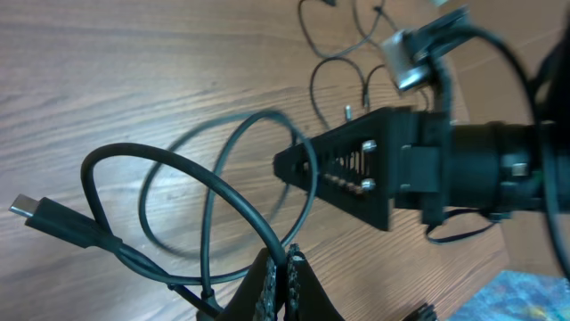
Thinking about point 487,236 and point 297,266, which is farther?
point 487,236

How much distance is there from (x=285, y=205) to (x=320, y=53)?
31.6 cm

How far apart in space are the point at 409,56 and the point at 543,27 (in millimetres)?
794

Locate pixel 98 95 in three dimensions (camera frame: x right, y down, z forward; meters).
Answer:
(-0.241, -0.084, 0.368)

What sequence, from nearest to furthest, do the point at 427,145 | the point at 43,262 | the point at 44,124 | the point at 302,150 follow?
the point at 427,145 < the point at 302,150 < the point at 43,262 < the point at 44,124

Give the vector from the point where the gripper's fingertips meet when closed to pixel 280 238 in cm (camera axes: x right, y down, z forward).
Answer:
(-0.8, 9.1, 37.2)

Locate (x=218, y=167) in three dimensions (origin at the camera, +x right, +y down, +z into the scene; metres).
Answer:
(-0.100, 0.009, 0.432)

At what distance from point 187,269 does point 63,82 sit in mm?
282

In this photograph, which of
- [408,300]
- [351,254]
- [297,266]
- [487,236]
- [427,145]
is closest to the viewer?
[297,266]

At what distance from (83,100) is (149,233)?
18.6 cm

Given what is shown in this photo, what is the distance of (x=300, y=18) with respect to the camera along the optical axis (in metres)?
0.575

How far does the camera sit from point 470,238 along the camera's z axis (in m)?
0.743

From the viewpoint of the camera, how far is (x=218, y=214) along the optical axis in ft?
1.380

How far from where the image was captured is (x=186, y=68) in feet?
1.431

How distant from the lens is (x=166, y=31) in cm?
43.1

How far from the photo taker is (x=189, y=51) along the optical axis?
443 mm

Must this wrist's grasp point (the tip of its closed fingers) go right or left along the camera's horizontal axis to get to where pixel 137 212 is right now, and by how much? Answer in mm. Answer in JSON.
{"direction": "left", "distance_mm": 188}

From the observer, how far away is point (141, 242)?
36.3 cm

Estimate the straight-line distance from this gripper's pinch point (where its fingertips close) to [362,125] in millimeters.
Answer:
94

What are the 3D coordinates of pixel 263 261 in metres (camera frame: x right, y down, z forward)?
(-0.006, 0.028, 0.082)

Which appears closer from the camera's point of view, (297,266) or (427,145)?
(297,266)

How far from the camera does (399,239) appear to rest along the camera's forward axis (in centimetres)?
60.6

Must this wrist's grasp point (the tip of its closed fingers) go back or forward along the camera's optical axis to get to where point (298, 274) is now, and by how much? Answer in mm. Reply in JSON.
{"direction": "back", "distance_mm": 21}

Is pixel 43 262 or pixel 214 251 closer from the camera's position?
pixel 43 262

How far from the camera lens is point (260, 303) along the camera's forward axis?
0.061m

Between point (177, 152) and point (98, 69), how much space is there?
0.144m

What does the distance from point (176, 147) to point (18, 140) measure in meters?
0.170
